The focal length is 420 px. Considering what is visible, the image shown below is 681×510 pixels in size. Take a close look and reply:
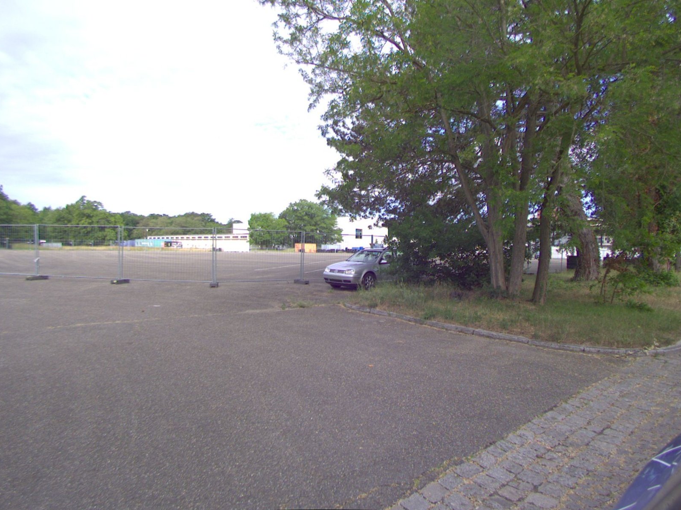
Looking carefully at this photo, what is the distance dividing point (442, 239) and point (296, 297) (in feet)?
13.5

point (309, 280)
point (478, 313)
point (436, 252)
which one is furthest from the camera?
point (309, 280)

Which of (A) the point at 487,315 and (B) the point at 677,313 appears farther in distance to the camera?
(B) the point at 677,313

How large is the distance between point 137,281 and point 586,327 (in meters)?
14.1

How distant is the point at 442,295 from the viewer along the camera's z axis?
35.5 ft

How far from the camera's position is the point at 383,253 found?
15.1 metres

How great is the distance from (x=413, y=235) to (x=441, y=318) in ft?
9.98

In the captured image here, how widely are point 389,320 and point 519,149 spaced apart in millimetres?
5063

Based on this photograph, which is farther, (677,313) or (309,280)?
(309,280)

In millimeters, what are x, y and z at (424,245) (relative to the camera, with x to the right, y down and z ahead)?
(2185, -235, 11155)

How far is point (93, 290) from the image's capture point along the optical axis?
12344mm

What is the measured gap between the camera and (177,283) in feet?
49.2

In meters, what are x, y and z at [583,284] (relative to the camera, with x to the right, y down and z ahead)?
(8.72, 1.01, 15.47)

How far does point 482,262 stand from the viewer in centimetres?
1199

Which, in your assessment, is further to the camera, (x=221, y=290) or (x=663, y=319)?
(x=221, y=290)

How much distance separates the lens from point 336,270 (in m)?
14.3

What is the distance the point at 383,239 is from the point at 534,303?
4.14 meters

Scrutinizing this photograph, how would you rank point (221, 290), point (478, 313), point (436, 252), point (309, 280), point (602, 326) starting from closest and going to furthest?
point (602, 326) < point (478, 313) < point (436, 252) < point (221, 290) < point (309, 280)

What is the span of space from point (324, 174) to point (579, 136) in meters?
6.22

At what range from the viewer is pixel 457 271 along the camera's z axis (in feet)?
40.6

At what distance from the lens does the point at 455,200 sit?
14222mm

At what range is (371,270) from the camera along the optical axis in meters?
14.6

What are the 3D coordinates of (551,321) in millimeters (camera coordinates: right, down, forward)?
(3823, 1156, 7820)
